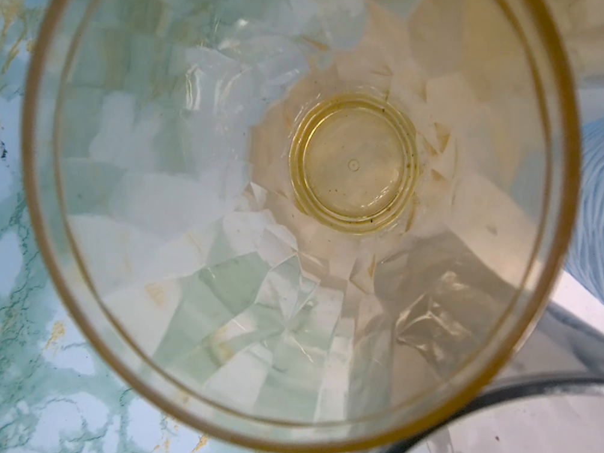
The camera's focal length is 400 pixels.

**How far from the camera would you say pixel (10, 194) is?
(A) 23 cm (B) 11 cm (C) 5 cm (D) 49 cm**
A

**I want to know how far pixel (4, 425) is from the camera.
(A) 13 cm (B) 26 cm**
B

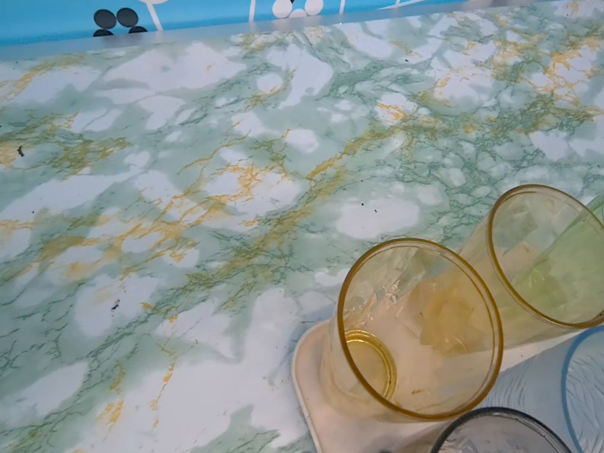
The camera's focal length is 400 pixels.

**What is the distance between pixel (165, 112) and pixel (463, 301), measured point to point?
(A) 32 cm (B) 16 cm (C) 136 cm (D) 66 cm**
A

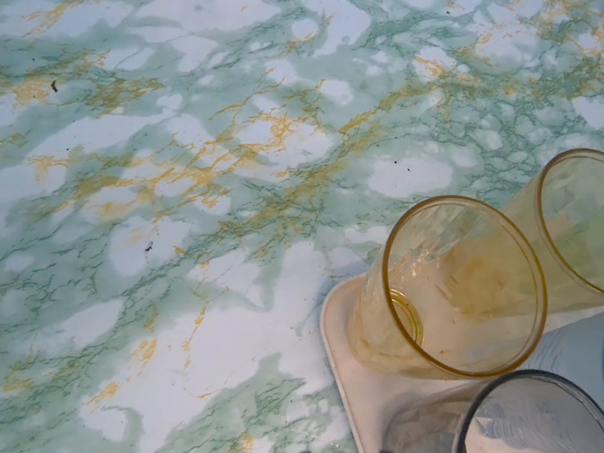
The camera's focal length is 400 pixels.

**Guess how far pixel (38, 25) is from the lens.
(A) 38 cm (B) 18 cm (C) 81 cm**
A

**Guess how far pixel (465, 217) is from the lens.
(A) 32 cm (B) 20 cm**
B

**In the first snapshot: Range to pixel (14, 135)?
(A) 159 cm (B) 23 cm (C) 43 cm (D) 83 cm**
B

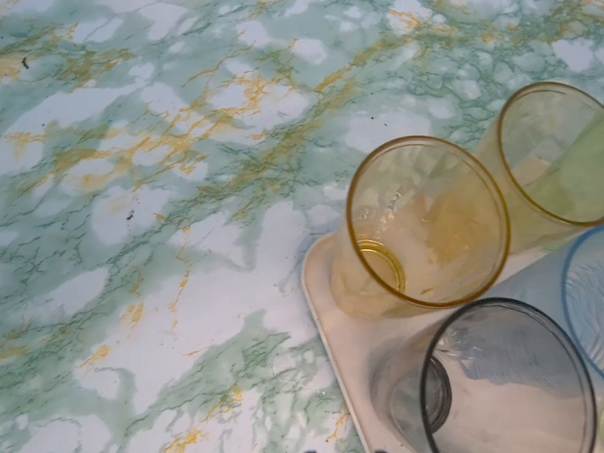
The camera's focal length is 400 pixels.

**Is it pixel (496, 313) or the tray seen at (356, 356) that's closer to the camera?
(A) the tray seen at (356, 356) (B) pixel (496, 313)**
B

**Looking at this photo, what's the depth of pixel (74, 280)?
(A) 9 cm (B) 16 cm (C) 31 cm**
C

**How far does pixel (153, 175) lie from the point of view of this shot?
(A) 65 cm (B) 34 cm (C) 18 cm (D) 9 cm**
B

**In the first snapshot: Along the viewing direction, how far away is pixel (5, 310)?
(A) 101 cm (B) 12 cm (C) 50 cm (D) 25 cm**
D

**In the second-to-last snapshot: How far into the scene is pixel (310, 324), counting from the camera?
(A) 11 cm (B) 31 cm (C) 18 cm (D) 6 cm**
B

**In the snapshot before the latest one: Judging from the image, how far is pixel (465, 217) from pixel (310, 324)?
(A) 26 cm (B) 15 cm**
B

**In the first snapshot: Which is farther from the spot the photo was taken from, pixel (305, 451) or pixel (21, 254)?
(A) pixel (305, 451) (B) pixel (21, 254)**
B

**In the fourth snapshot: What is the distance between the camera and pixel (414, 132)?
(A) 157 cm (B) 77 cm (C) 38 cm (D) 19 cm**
C

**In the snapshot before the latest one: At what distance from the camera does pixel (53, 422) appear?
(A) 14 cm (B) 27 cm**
B

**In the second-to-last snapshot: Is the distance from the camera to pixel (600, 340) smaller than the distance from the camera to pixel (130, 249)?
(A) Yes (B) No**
A

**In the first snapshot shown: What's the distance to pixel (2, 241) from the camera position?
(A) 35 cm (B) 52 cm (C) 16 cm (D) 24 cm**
D

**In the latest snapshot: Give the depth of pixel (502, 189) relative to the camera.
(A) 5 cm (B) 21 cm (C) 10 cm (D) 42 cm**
B

